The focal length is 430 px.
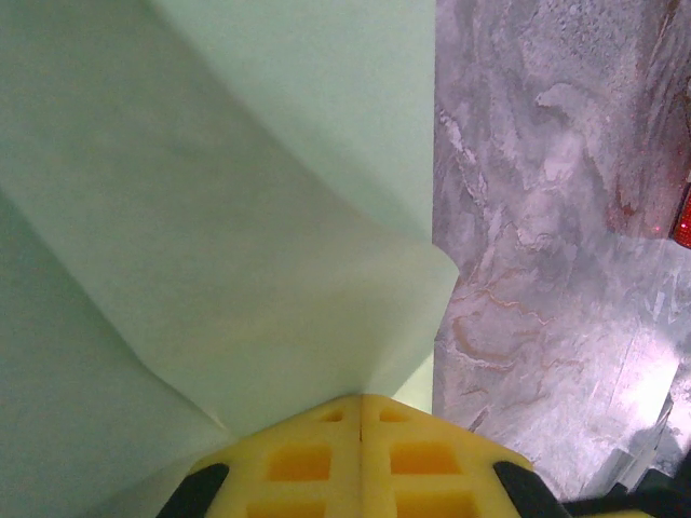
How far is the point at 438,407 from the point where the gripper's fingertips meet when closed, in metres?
0.037

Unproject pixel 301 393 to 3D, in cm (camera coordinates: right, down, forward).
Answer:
(-0.9, 2.5, 8.0)

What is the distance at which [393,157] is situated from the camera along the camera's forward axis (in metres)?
0.078

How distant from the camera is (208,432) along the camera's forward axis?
0.069 meters

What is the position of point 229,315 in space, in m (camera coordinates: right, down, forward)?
(-0.019, 0.009, 0.065)

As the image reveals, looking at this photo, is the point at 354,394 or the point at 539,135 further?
the point at 539,135

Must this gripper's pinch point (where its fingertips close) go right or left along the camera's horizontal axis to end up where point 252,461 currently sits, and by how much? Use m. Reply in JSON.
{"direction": "left", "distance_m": 0.016}

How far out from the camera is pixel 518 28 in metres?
0.093

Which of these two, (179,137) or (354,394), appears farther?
(354,394)

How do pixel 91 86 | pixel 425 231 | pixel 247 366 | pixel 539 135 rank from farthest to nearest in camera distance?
pixel 539 135, pixel 425 231, pixel 247 366, pixel 91 86

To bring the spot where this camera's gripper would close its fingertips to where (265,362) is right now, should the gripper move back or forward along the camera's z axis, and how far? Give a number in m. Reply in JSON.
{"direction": "back", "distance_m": 0.021}

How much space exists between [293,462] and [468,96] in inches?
3.09

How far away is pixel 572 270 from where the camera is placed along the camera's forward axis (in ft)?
0.525

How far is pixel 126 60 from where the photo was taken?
0.047 m

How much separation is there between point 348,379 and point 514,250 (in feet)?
0.215

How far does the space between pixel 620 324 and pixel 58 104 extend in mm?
269

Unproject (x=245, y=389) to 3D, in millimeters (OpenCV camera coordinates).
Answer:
(-18, 22, 72)

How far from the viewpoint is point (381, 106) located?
73 mm

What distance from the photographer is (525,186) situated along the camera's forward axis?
11.6 cm

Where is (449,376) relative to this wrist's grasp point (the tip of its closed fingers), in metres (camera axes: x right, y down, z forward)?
(0.027, -0.002, 0.026)

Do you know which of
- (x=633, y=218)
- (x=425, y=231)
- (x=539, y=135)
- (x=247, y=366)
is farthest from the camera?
(x=633, y=218)

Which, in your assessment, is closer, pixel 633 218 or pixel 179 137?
pixel 179 137

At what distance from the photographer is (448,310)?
0.108 m

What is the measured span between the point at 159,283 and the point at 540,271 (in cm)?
12.2

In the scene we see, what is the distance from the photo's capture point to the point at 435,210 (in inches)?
3.63

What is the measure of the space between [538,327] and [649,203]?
0.107 metres

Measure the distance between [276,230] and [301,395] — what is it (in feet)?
0.112
